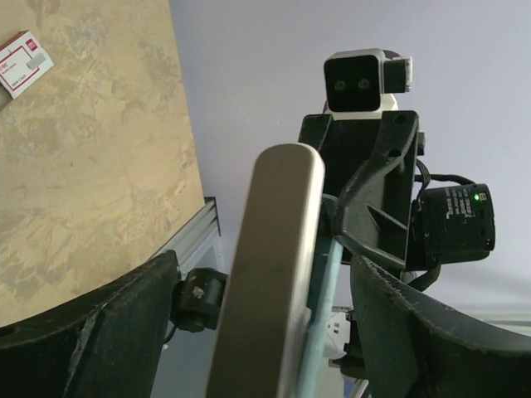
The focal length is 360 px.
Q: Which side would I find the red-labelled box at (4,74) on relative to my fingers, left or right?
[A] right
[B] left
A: [B]
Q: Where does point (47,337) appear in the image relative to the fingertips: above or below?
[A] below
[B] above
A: [A]
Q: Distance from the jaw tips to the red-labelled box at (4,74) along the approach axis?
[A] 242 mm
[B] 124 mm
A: [A]
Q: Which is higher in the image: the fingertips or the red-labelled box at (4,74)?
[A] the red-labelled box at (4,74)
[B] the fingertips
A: [A]
